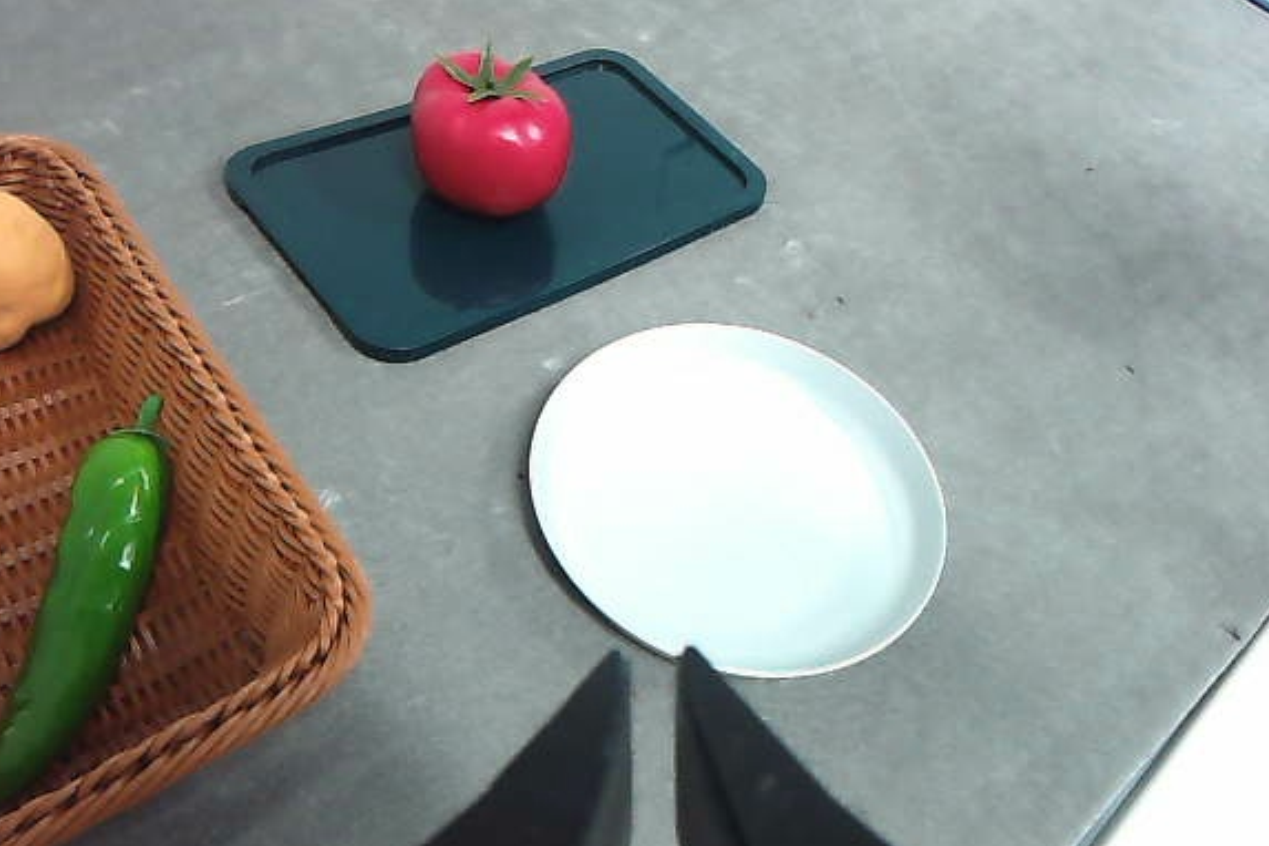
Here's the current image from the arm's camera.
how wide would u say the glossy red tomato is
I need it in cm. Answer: 8.0 cm.
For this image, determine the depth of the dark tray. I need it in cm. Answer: 59.0 cm.
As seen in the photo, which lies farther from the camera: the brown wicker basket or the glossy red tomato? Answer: The glossy red tomato.
